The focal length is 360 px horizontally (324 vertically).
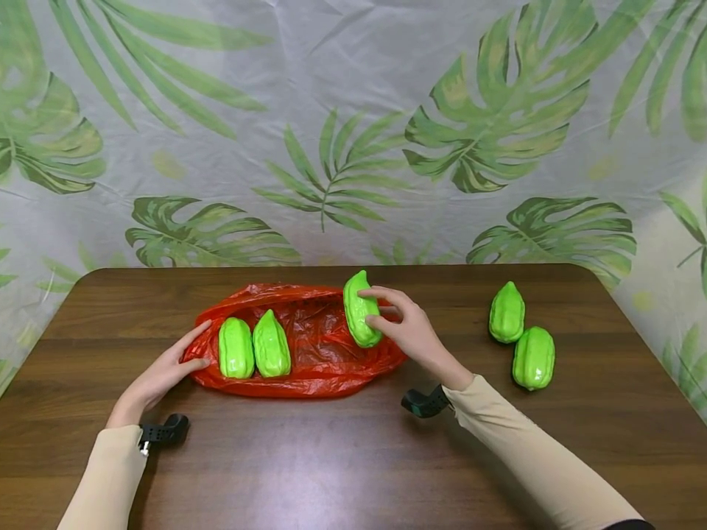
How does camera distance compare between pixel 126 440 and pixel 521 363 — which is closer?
pixel 126 440

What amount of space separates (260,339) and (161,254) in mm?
285

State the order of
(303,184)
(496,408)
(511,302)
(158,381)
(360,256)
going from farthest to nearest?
(360,256) > (511,302) > (303,184) > (158,381) > (496,408)

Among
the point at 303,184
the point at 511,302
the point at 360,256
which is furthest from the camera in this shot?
the point at 360,256

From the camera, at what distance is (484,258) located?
2.322 ft

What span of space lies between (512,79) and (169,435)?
2.080 ft

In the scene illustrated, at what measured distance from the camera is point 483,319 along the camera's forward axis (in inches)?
24.26

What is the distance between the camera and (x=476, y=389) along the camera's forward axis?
39.2 cm

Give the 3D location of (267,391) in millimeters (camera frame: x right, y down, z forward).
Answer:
(-120, 195, 489)

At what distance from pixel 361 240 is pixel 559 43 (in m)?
0.39

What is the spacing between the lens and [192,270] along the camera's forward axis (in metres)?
0.68

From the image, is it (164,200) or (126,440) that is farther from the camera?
(164,200)

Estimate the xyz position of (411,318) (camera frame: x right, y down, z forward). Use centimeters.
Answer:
(7.1, 7.3, 44.0)

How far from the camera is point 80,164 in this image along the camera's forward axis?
484 mm

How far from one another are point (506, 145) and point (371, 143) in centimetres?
18.7

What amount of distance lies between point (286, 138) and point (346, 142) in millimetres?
80

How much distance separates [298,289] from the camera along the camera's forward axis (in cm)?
58.5

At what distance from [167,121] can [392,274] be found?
50.3 centimetres

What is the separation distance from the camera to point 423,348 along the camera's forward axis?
41.6cm

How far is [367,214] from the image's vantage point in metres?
0.59

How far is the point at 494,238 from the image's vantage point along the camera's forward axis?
66.8 cm

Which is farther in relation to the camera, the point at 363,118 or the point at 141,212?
the point at 141,212

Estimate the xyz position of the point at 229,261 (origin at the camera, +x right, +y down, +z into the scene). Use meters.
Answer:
(-0.238, -0.007, 0.674)
